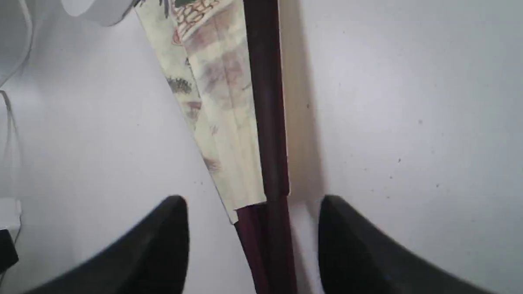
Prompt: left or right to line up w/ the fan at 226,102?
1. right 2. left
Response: 2. left

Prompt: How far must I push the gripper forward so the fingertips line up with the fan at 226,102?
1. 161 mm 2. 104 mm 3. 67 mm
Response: 2. 104 mm

